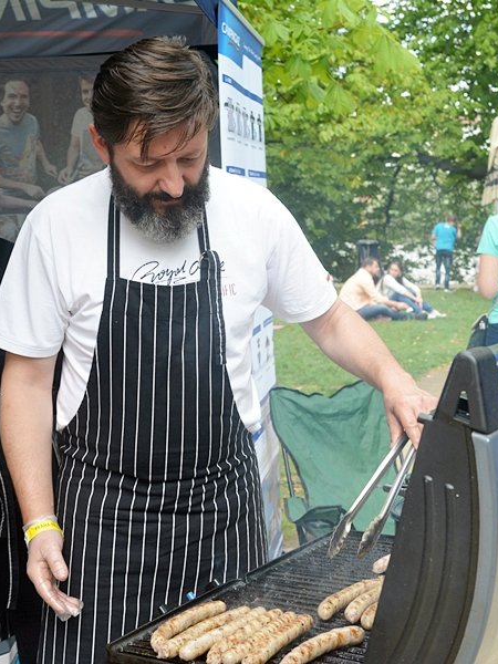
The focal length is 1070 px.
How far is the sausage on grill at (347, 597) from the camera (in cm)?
197.4
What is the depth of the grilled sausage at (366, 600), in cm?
191.8
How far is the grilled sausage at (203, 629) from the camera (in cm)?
181.0
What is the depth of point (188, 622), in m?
1.87
